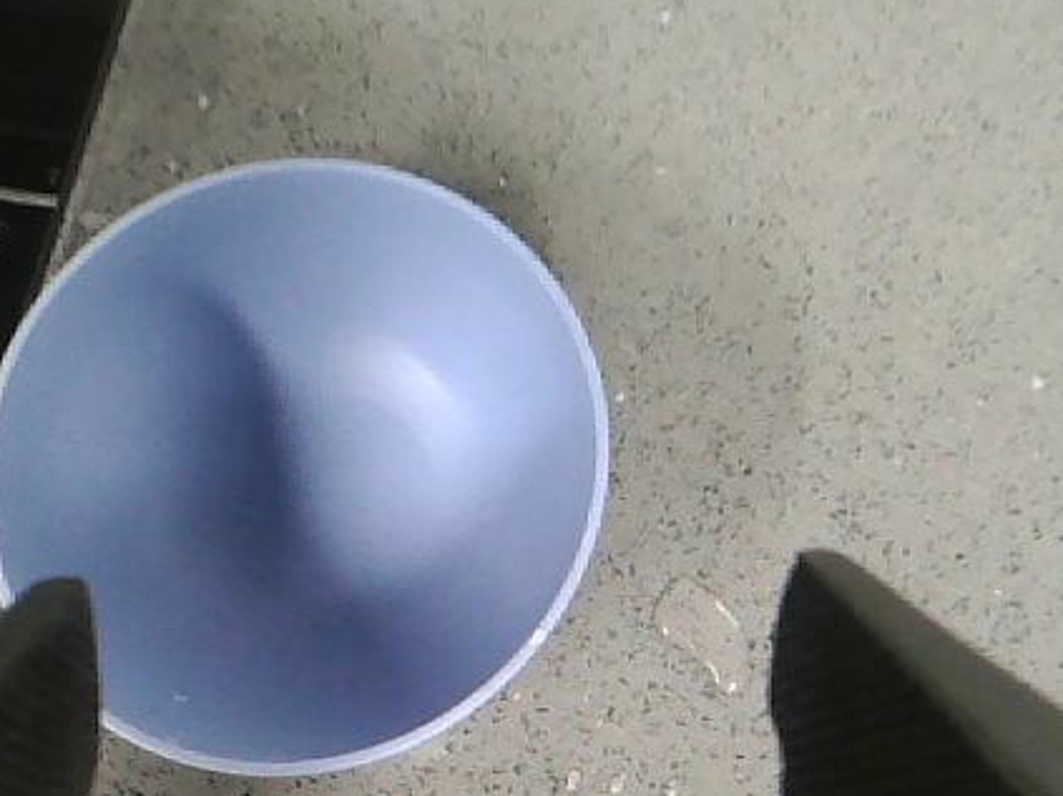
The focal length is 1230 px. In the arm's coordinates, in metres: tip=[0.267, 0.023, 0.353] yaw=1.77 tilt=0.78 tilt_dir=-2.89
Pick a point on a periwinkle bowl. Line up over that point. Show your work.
Periwinkle bowl: pixel (295, 463)
Where the gripper would land: (498, 789)
Offset right in the picture ≈ -0.054 m
Offset up in the picture ≈ 0.088 m
Picture right, in the arm's axes = (cos(yaw), sin(yaw)) = (cos(1.77), sin(1.77)) = (-0.198, 0.980)
Picture up, in the arm's axes = (-sin(yaw), cos(yaw)) = (-0.980, -0.198)
Move = offset right × picture right + offset up × picture up = -0.054 × (-0.198, 0.980) + 0.088 × (-0.980, -0.198) = (-0.076, -0.070) m
New position = tip + move = (0.267, 0.023) + (-0.076, -0.070) = (0.191, -0.047) m
Distance to move = √((-0.076)² + (-0.070)²) = 0.103 m
Lined up to begin with (within 0.02 m)? 0.103 ≥ 0.02, so no
